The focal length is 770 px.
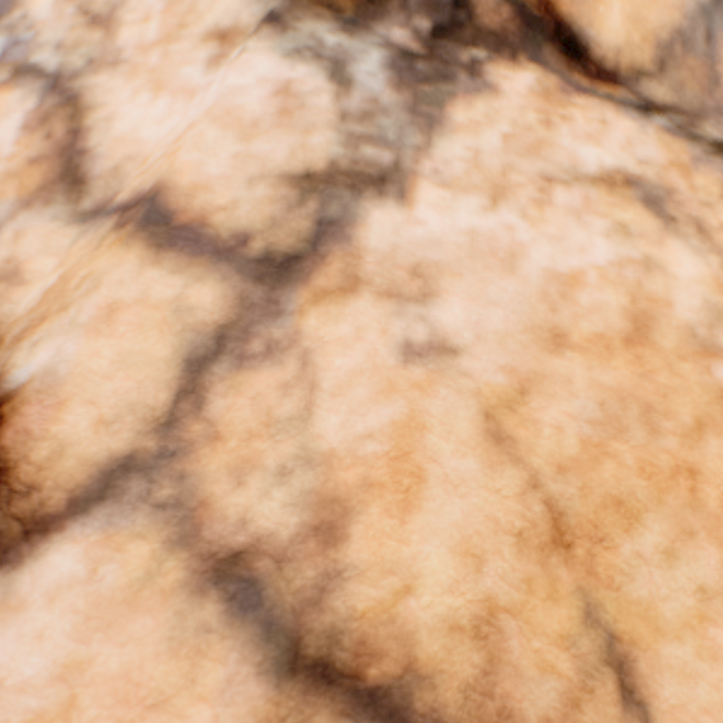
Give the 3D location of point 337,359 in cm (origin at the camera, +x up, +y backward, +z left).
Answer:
(-1, -275, 7)

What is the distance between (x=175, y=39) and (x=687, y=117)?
2657mm

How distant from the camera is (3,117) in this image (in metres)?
4.04

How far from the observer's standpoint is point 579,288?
3192 millimetres

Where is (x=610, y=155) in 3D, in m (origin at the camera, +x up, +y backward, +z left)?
(0.98, -3.89, -1.24)

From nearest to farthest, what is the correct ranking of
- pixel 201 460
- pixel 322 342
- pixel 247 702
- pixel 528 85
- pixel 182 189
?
pixel 247 702 < pixel 201 460 < pixel 322 342 < pixel 182 189 < pixel 528 85

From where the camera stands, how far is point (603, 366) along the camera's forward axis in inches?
115

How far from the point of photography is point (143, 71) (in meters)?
4.07

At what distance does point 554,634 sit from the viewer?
224 cm

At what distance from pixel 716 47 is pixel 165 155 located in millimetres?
3168

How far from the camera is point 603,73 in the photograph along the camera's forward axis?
437 cm

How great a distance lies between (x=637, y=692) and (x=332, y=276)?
182cm

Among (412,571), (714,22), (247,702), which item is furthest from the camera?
(714,22)

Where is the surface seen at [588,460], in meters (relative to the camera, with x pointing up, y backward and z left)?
(-0.35, -2.60, -0.80)

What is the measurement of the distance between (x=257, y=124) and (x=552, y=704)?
105 inches

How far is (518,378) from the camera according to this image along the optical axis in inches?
110

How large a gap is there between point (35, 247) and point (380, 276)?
1.52 metres

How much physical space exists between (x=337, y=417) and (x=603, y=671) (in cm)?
118

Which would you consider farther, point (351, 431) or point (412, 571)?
point (351, 431)

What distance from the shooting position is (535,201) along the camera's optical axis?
11.6 ft

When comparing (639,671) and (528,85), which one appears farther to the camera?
(528,85)

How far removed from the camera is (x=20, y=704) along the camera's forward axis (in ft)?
6.56

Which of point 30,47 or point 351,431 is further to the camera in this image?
point 30,47
